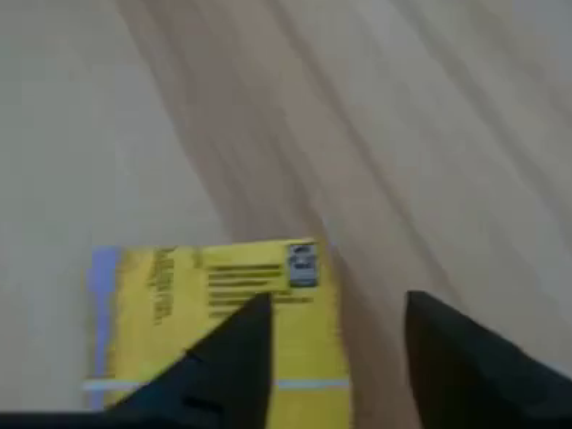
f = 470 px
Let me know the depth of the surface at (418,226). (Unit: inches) 5.7 in.
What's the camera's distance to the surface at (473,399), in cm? 6.8 cm.
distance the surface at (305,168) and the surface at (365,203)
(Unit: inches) 0.9 in.
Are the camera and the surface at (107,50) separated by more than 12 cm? Yes.
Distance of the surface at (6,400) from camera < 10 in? Yes.
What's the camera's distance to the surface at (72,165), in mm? 161 mm.
